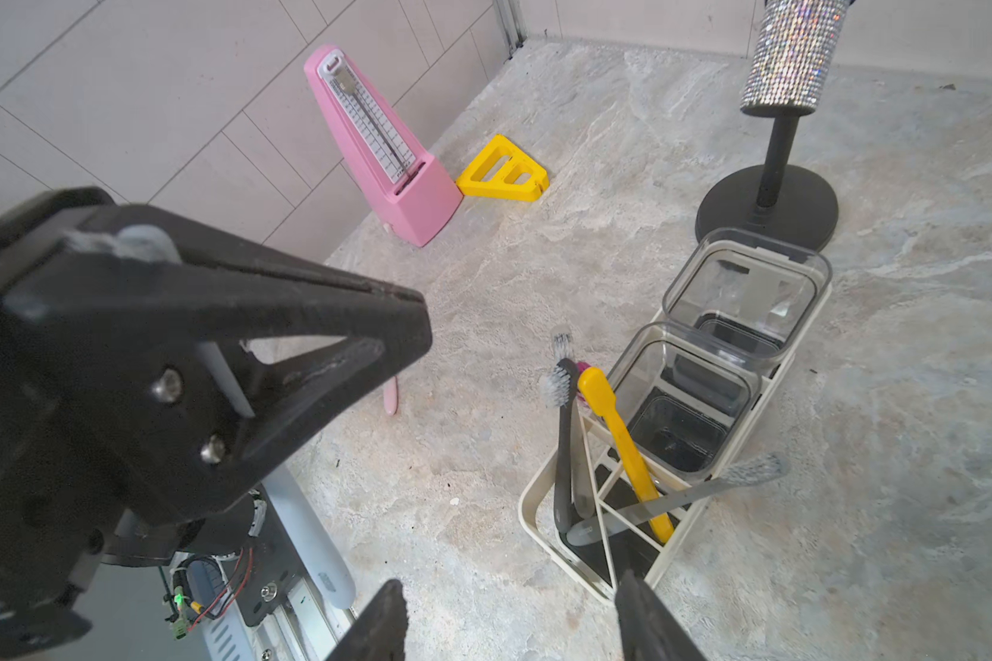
sideways offset the toothbrush holder @ 533,516 vs gripper
-> 0.011 m to the right
Operator question: is the yellow brush @ 624,448 to the gripper's left in this view?
a: Yes b: No
-> b
Measure the sideways offset of the pale toothbrush @ 638,512 from the jaws.
a: 0.074 m to the right b: 0.074 m to the left
-> a
Along the approach axis only, how far from the fingertips to the toothbrush holder @ 533,516?
a: 0.210 m b: 0.118 m c: 0.371 m
-> b
